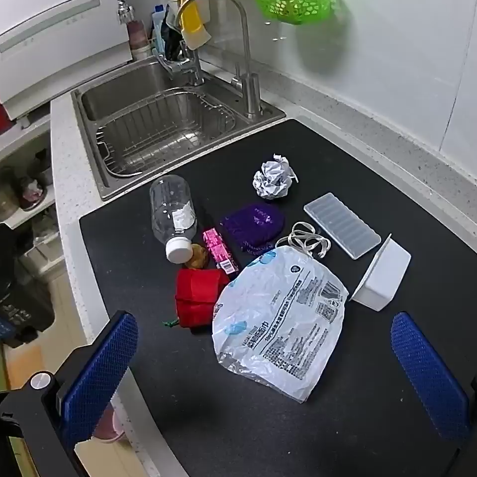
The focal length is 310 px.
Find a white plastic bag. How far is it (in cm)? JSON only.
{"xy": [277, 320], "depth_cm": 26.3}
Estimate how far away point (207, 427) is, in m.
0.253
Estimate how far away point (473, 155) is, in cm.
35.7
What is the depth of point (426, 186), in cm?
45.2
